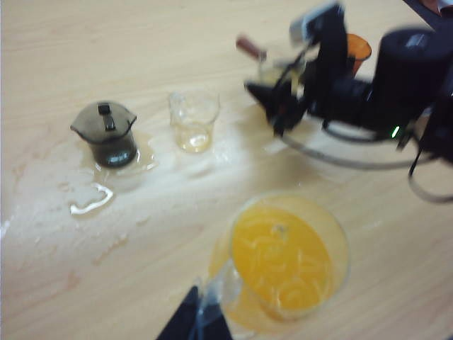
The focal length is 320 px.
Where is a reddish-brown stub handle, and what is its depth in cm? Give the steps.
Location: (244, 44)
Endpoints: (236, 38), (265, 57)
Size in the image = sqrt((265 - 236)**2 + (57 - 38)**2) = 35 px
Actual size ~ 4.7 cm
Distance from the camera = focal length * actual size / size in the image = 320 * 4.7 / 35 = 43.0 cm
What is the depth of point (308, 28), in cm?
32.3
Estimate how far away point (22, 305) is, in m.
0.311
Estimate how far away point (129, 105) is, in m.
0.446
